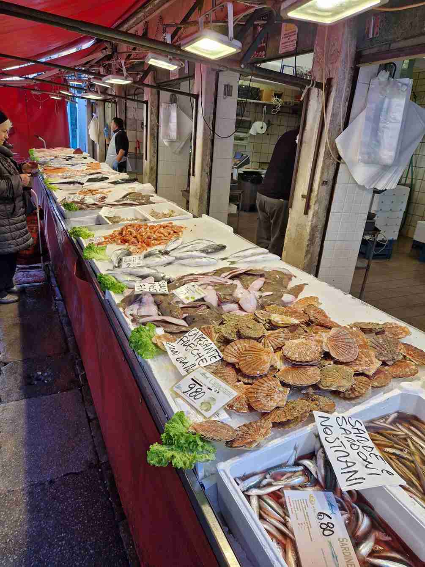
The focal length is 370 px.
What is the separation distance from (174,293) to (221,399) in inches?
37.6

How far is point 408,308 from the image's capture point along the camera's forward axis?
16.8 feet

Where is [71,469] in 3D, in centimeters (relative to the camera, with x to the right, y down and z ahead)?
(-92, 121, 240)

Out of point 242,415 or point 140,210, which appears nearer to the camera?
point 242,415

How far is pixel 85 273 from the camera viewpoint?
9.95 feet

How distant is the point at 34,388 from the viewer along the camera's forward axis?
3125mm

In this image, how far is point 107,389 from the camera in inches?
91.7

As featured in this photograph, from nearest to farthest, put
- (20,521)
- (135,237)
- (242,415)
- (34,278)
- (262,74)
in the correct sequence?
(242,415) < (20,521) < (135,237) < (262,74) < (34,278)

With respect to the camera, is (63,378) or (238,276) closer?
(238,276)

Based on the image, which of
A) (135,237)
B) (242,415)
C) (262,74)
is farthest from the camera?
(262,74)

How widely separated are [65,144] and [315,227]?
57.0ft

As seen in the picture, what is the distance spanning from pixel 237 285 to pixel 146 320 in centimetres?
70

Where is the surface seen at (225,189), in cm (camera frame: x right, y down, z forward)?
(26, -182, 714)

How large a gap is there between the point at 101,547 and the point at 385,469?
5.41 ft

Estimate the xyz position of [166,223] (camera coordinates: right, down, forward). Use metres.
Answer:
(-0.48, -0.63, 3.82)

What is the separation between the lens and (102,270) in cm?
256

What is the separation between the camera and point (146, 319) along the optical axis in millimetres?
1898

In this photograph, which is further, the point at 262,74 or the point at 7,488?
the point at 262,74

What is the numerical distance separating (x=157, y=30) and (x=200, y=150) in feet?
10.0

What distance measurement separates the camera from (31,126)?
54.8 feet

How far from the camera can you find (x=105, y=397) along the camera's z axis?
2.39 metres

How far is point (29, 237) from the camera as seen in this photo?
425cm

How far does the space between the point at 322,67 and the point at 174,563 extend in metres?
4.38
